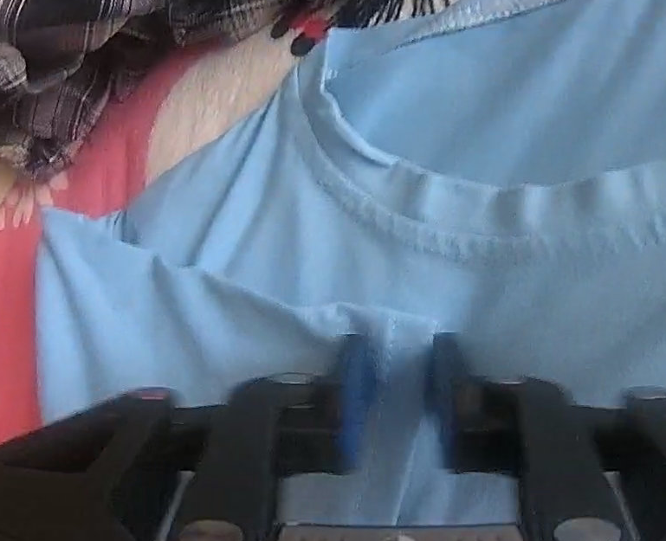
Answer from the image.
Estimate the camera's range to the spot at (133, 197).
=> 24.7 cm.
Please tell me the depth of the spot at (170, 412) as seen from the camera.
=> 8.6 cm.
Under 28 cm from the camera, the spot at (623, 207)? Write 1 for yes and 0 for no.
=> 1
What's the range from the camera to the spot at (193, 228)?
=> 20.8 cm.
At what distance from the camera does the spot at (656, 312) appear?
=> 12.5 cm.
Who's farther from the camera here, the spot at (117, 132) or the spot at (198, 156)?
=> The spot at (117, 132).
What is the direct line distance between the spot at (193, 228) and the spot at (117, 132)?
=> 9.0 cm.
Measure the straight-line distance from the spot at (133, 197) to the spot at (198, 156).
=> 4.7 cm.
